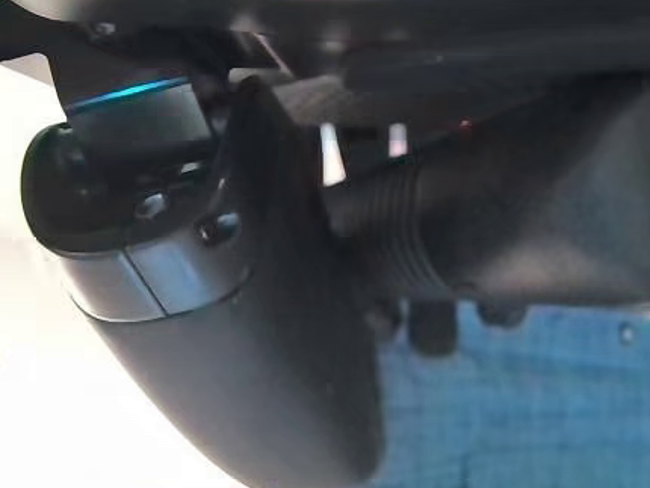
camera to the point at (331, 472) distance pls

8.6 cm

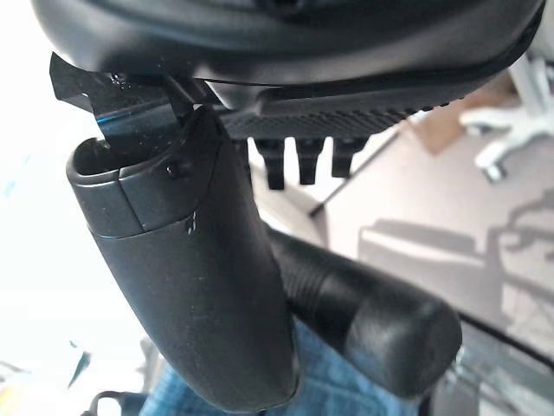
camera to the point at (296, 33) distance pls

4.4 cm

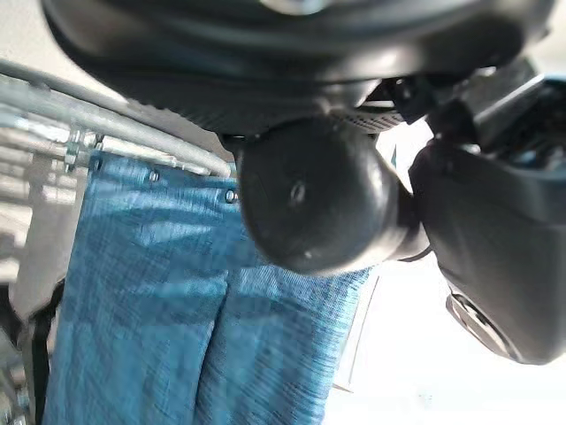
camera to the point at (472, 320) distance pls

8.7 cm

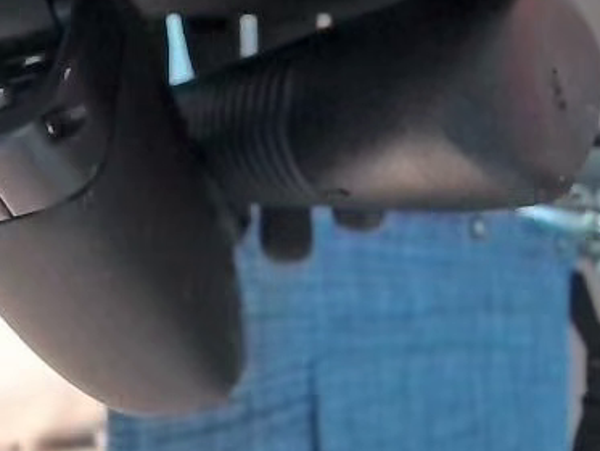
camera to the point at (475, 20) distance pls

6.8 cm

